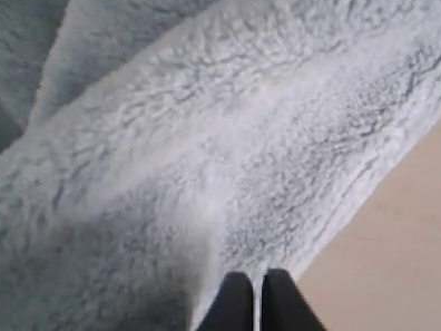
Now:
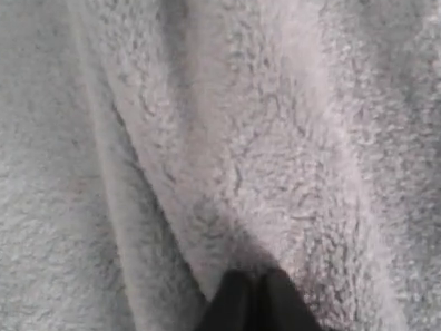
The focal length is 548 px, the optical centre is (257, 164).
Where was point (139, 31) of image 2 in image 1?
out of view
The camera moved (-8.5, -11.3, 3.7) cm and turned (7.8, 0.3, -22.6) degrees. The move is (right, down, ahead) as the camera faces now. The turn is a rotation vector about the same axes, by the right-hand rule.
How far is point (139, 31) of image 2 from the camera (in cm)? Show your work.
Same point in image 1: out of view, so can't triangulate
Depth ≈ 12.2 cm
